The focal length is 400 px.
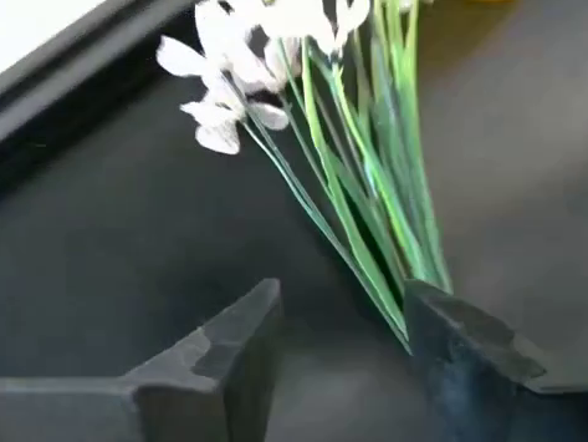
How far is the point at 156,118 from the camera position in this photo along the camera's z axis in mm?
155

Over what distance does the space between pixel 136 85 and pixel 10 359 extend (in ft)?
0.360

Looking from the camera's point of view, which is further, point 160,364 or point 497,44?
point 497,44

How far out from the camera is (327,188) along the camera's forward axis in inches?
5.73

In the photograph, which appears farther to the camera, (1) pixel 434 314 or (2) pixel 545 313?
(2) pixel 545 313

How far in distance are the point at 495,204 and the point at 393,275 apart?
0.058m

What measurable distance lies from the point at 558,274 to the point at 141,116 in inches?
6.87

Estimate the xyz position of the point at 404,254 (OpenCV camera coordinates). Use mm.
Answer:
(37, 11, 132)

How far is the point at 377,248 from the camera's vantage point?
13.6 cm

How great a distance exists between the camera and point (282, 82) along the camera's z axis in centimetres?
13.8

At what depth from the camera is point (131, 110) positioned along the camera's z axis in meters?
0.155

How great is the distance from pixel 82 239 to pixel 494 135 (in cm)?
16.4

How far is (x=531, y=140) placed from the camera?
159 mm

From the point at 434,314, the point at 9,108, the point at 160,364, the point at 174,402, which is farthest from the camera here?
the point at 9,108

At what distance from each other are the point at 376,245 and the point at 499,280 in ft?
0.190

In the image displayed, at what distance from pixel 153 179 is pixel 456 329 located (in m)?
0.120

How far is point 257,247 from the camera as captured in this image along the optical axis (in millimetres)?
152

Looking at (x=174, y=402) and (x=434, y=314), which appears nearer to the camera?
(x=174, y=402)

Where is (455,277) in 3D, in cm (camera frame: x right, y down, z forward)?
(6.3, 2.2, 15.4)

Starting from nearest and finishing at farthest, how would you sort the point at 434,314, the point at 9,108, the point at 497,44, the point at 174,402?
the point at 174,402 < the point at 434,314 < the point at 9,108 < the point at 497,44

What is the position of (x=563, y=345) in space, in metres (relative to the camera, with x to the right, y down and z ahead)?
(0.107, 0.049, 0.153)

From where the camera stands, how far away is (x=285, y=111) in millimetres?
143

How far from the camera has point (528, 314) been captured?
6.06 inches
